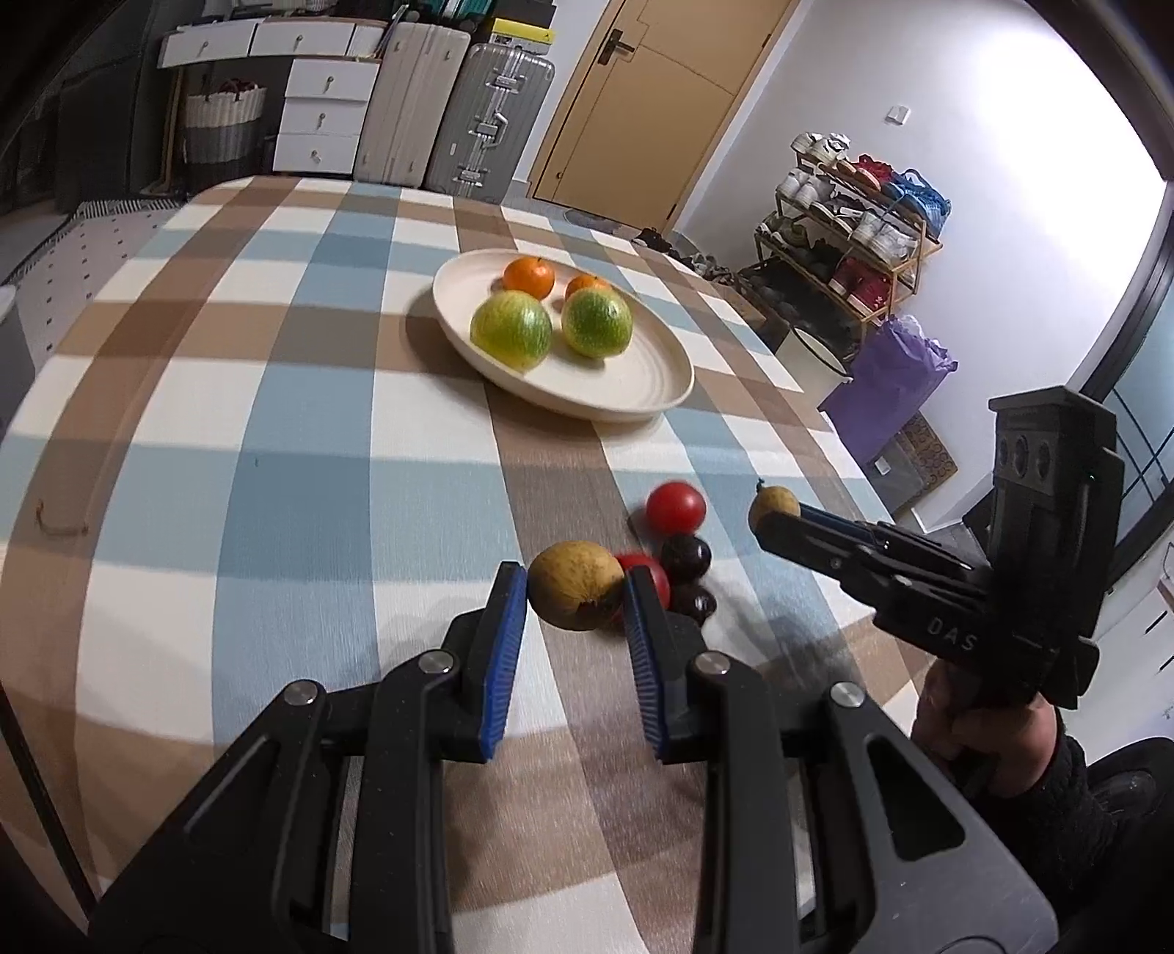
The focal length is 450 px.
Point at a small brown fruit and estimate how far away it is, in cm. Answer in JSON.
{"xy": [577, 581], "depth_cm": 12.1}
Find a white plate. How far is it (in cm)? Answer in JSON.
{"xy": [650, 379], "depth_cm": 33.8}
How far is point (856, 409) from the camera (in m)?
1.283
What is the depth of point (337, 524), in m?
0.169
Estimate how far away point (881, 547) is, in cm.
18.7
